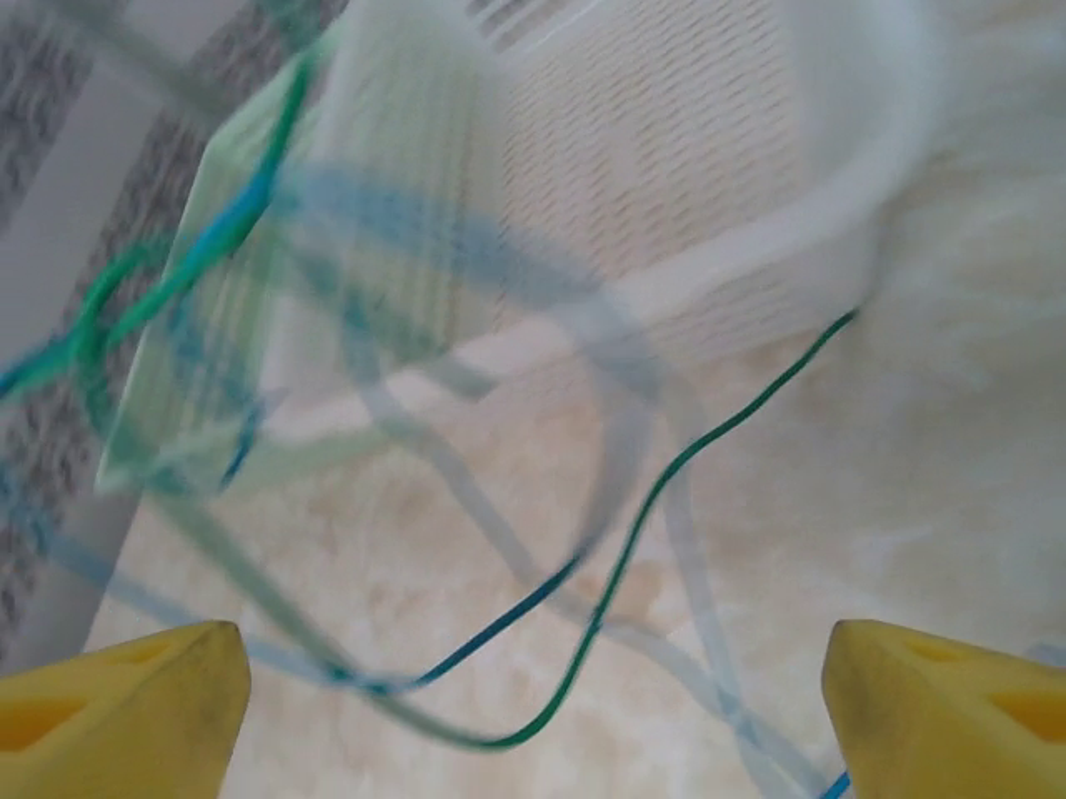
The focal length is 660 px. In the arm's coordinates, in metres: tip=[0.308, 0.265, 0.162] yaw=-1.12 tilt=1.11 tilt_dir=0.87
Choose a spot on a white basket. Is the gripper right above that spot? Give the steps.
White basket: at (712, 150)
Going straight down, the gripper lands at: (851, 709)
Offset right in the picture ~ -0.005 m
Offset up in the picture ~ 0.238 m
Picture right, in the arm's axes = (cos(yaw), sin(yaw)) = (cos(-1.12), sin(-1.12)) = (0.436, -0.900)
Picture up, in the arm's axes = (-sin(yaw), cos(yaw)) = (0.900, 0.436)
Move = offset right * picture right + offset up * picture up = -0.005 * (0.436, -0.900) + 0.238 * (0.900, 0.436) = (0.212, 0.108) m
Target = tip + move = (0.308, 0.265) + (0.212, 0.108) = (0.520, 0.373) m
Distance to move = sqrt(0.212**2 + 0.108**2) = 0.238 m
Lined up (within 0.02 m)? 0.238 >= 0.02, so no
